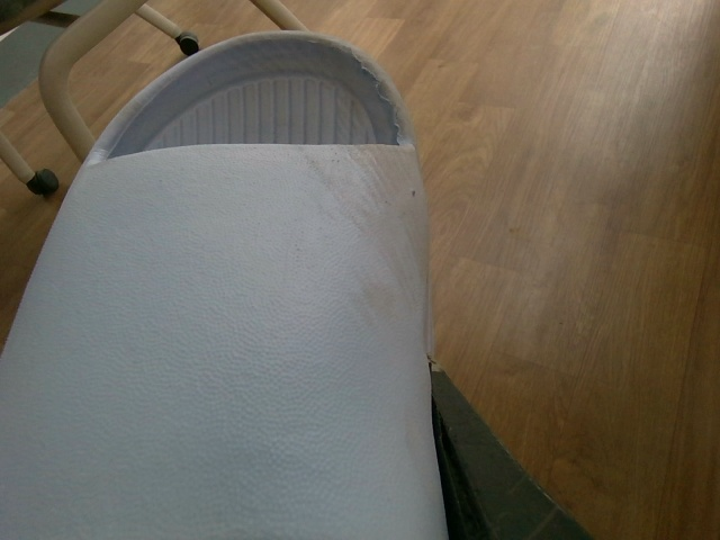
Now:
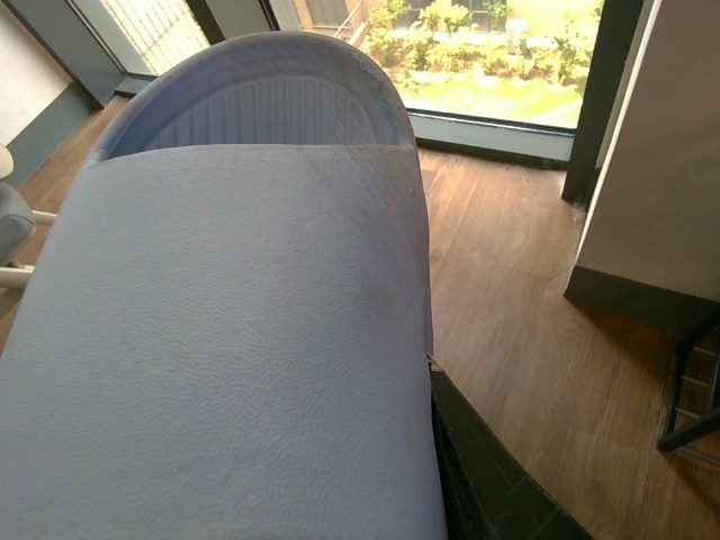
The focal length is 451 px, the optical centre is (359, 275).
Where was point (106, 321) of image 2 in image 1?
moved
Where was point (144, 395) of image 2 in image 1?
moved
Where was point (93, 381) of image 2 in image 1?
moved
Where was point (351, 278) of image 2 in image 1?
moved
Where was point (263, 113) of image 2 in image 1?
moved
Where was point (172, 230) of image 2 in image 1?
moved
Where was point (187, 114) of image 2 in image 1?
moved
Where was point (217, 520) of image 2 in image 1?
on the gripper
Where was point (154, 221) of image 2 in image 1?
moved
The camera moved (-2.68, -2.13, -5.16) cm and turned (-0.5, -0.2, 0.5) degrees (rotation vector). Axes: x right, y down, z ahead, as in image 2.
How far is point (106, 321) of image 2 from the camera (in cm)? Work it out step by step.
Match in image 1: it moved, so can't triangulate
Depth ≈ 6.7 cm
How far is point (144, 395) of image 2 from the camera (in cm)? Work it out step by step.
Match in image 1: it moved, so can't triangulate
Depth ≈ 6.2 cm
